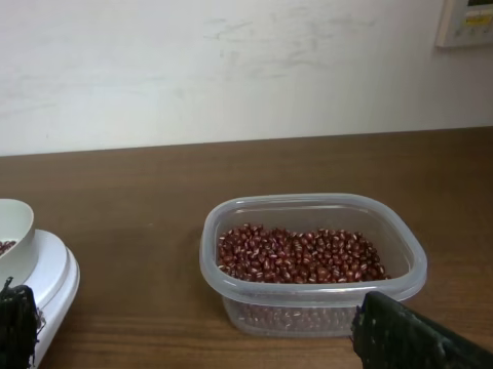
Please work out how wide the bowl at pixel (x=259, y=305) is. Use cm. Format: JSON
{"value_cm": 15.6}
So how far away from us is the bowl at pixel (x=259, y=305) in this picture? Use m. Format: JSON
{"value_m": 0.220}
